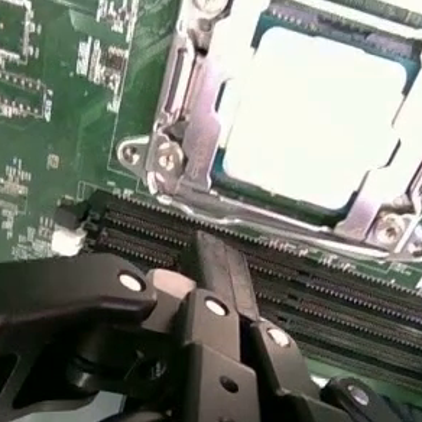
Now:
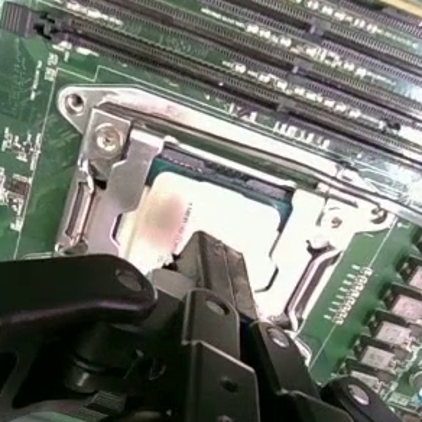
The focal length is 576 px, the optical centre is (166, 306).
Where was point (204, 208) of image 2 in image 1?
[317, 71]
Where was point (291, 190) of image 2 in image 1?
[420, 43]
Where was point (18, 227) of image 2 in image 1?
[115, 108]
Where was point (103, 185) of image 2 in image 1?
[204, 51]
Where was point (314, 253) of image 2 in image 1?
out of view
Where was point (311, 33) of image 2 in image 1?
out of view
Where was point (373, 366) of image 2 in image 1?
out of view
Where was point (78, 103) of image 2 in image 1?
out of view
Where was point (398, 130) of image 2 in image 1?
out of view
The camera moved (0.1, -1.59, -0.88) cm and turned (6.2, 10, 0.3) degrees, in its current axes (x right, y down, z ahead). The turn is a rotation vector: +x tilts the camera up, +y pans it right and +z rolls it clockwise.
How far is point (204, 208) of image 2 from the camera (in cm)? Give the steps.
Match in image 1: (317, 71)
Lens distortion: small
With the camera's turn undone = (317, 71) rotated by (-6.2, -10, -0.3) degrees = (209, 146)
Shift in y = 146 − 208 = -62 px
Pixels from centre = 146 − 306 = -160 px
Depth = (focal length × move down − pixels from centre × move ahead) ÷ shift = (576 × (-1.59) − (-160) × (-0.88)) ÷ (-62) = (-915.84 − 140.8) ÷ (-62) = -1056.64 ÷ (-62) = 17.0 cm
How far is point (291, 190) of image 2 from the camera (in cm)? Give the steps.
Match in image 1: (420, 43)
Lens distortion: small
With the camera's turn undone = (420, 43) rotated by (-6.2, -10, -0.3) degrees = (299, 126)
Shift in y = 126 − 190 = -64 px
Pixels from centre = 126 − 306 = -180 px
Depth = (focal length × move down − pixels from centre × move ahead) ÷ shift = (576 × (-1.59) − (-180) × (-0.88)) ÷ (-64) = (-915.84 − 158.4) ÷ (-64) = -1074.24 ÷ (-64) = 16.8 cm
